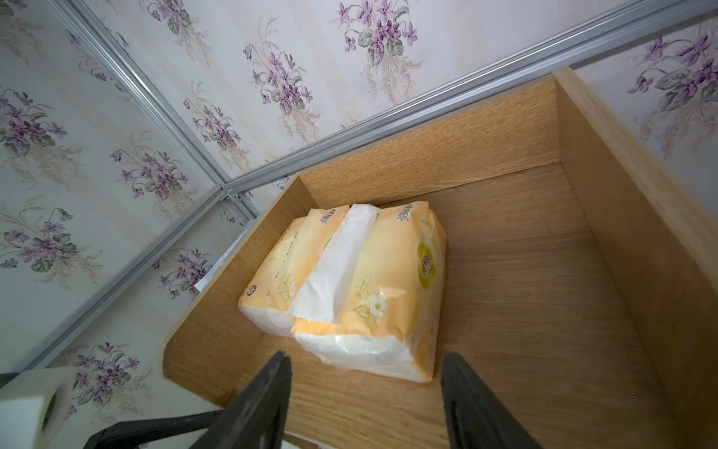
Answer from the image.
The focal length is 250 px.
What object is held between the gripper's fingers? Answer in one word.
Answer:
Nothing
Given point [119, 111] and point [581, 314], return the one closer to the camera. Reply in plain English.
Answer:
For point [119, 111] versus point [581, 314], closer to the camera is point [581, 314].
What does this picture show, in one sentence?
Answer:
Two dark gripper fingers are in front of an open wooden compartment holding soft yellow-and-white packages, with purple floral wallpaper behind it.
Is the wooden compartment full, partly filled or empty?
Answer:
It is only partly filled, with much of it left empty.
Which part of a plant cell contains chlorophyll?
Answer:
The chloroplasts
